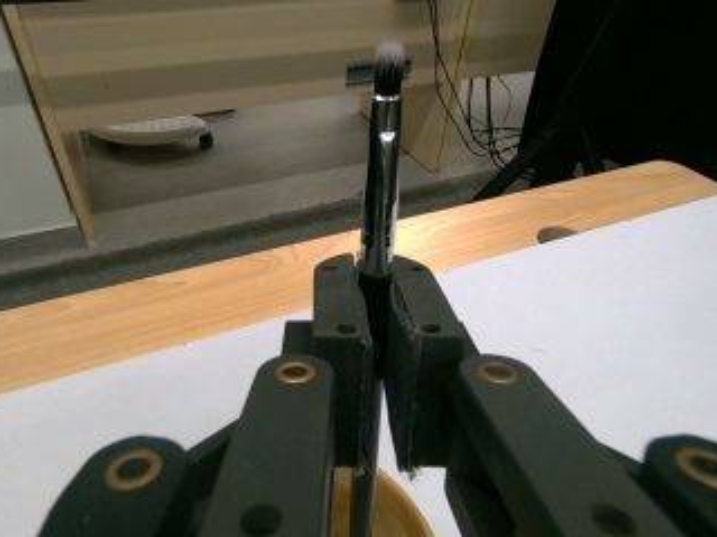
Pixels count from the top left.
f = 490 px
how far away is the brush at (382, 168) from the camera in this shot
8.7 cm or so.
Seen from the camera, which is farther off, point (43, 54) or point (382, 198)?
Point (43, 54) is the farther one.
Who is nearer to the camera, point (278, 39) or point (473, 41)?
It looks like point (278, 39) is nearer.
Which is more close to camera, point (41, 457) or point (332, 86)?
The nearer one is point (41, 457).
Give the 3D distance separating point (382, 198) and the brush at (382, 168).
Straight line: 0.5 cm.
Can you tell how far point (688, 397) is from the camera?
Roughly 31.1 cm.
